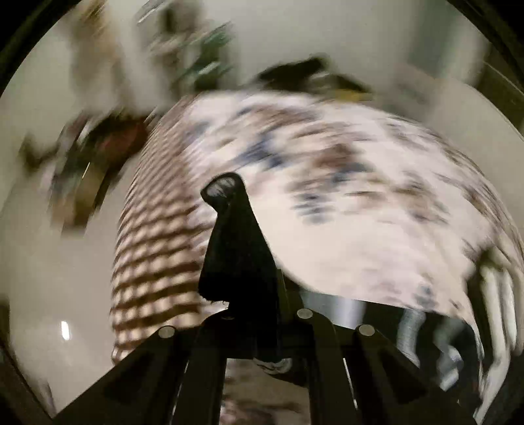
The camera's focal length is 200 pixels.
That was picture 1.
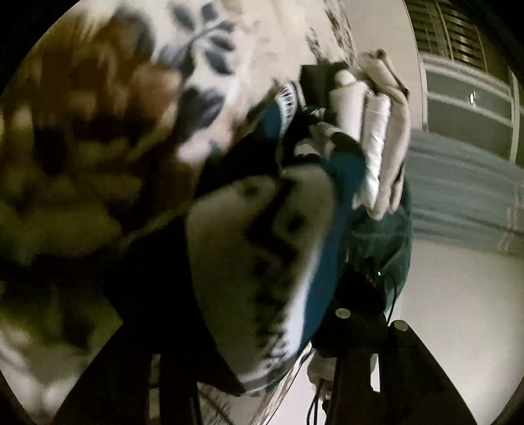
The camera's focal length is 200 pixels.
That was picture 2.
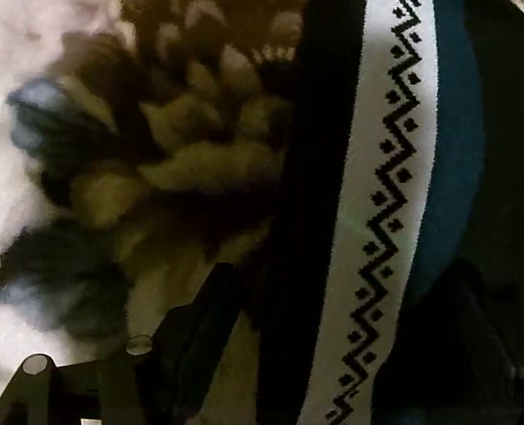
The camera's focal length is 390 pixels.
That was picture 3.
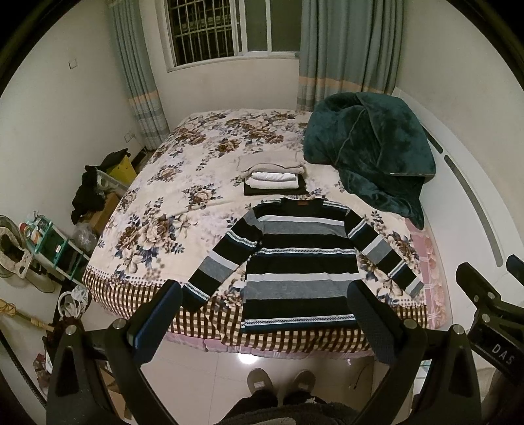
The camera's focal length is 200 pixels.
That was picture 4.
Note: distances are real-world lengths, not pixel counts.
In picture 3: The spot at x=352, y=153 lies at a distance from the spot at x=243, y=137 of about 0.05 m.
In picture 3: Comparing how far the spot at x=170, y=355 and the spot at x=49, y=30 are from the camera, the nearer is the spot at x=170, y=355.
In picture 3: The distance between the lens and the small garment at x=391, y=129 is 0.10 m.
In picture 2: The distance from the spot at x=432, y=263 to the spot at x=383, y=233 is 0.97 m.
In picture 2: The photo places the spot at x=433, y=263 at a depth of 1.12 m.
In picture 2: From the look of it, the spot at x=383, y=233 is 0.69 m from the camera.
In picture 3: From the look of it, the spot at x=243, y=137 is 0.14 m from the camera.
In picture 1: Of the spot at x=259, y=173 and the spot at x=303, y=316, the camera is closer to the spot at x=303, y=316.
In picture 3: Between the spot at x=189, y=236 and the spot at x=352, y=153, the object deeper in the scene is the spot at x=189, y=236.
